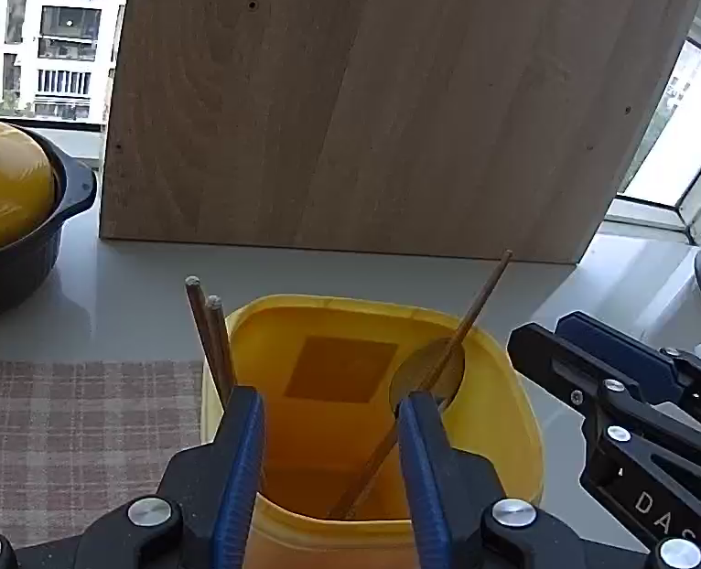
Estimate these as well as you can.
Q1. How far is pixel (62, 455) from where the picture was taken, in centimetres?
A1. 29.3 centimetres

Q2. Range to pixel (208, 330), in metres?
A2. 0.152 metres

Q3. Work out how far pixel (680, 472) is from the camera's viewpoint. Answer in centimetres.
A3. 11.8 centimetres

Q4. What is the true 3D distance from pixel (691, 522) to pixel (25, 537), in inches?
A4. 12.0 inches

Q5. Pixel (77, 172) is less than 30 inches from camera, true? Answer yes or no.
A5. Yes

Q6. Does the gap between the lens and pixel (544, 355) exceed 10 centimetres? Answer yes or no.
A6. Yes

